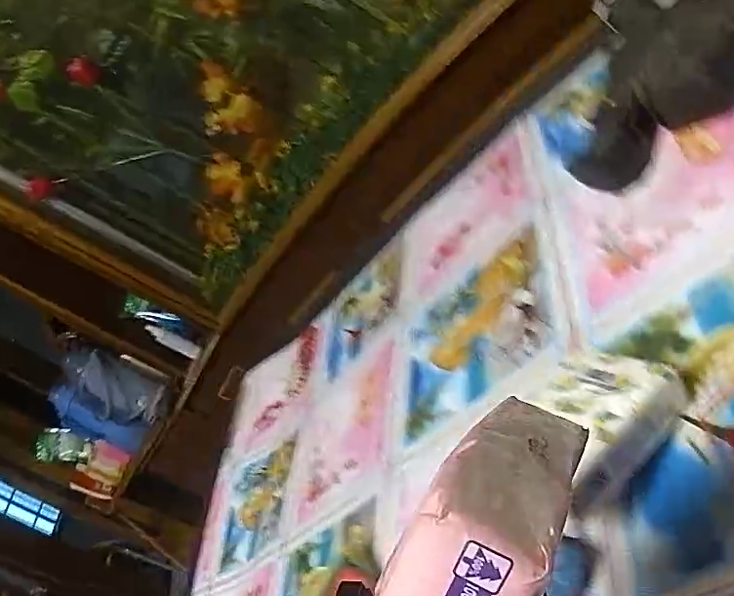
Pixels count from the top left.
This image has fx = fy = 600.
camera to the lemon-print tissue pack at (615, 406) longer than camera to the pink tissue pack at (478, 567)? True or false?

True.

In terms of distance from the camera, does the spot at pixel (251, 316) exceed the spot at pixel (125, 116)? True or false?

True.

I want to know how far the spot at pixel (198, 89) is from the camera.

About 48.9 inches.

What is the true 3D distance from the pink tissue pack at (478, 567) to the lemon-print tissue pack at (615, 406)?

About 4.9 inches.

